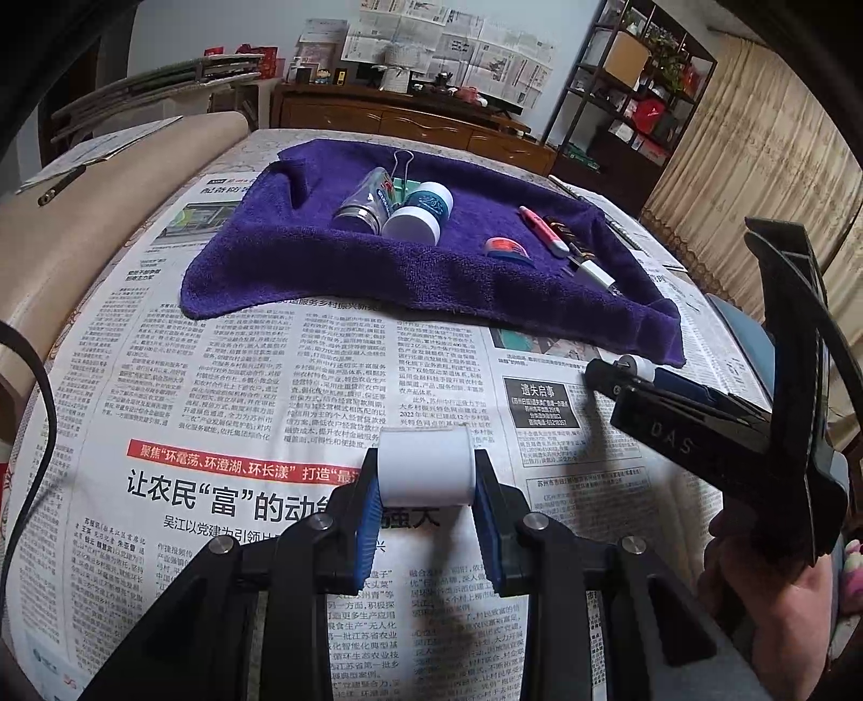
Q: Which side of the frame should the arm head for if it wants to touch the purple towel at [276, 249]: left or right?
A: left
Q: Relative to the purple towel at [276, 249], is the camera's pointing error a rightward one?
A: yes
